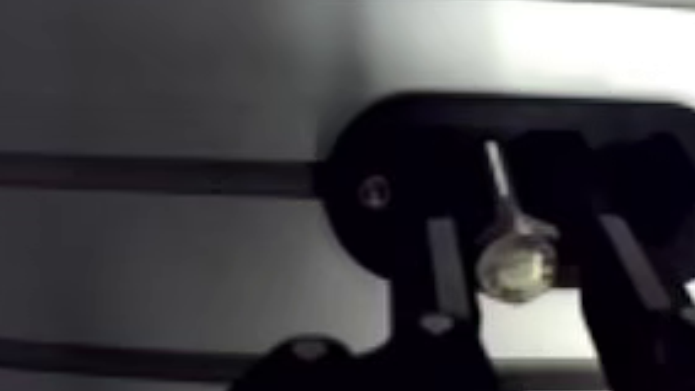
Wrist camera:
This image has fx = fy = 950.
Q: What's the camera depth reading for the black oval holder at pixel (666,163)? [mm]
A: 205
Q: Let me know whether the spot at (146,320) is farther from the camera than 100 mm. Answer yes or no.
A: Yes
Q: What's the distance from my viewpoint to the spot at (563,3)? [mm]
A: 216
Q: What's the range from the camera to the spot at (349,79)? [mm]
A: 220
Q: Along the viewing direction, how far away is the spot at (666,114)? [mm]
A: 216
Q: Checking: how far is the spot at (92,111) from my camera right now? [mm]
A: 222
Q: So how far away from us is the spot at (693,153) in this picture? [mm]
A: 216
